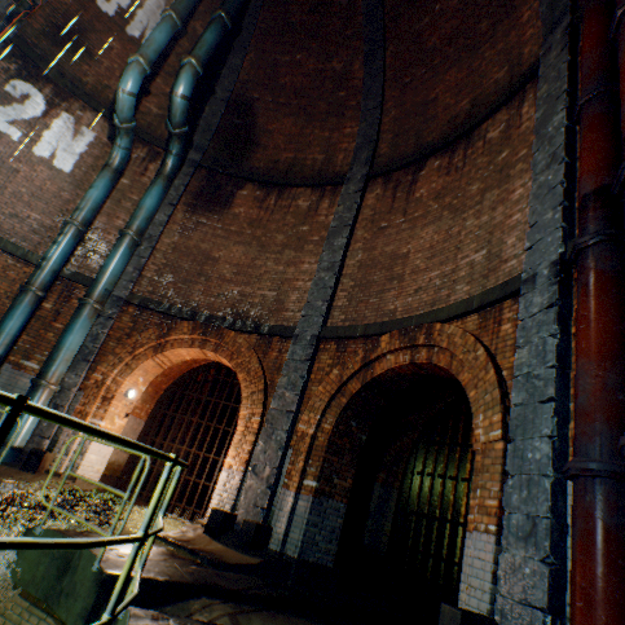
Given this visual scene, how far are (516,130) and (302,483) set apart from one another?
25.7ft

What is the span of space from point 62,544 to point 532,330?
5025 millimetres

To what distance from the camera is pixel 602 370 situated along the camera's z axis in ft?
10.6

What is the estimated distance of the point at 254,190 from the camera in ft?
42.2

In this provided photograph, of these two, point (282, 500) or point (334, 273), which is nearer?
point (282, 500)

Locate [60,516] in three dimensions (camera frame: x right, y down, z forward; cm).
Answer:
(-465, 378, 760)

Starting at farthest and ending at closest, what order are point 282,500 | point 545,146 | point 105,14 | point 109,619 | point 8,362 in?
point 105,14
point 8,362
point 282,500
point 545,146
point 109,619

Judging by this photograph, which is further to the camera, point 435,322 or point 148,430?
point 148,430

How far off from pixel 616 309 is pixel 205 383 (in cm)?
1167

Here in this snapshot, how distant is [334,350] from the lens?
9.10 metres

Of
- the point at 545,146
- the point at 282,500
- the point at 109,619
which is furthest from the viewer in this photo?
the point at 282,500

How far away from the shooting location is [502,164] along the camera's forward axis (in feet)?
25.6

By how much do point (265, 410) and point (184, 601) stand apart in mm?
4315

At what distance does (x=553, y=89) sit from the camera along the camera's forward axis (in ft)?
22.3

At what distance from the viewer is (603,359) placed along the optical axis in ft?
10.7

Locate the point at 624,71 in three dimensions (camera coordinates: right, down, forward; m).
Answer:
(2.86, -2.20, 3.83)

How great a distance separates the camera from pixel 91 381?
10004 mm

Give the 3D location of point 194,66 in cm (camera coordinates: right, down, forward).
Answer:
(-311, -649, 1106)

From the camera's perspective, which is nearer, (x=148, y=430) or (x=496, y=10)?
(x=496, y=10)

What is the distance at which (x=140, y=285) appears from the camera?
11273 millimetres

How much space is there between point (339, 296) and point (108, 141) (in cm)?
845

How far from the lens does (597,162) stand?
166 inches

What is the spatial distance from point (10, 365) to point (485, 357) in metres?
10.3
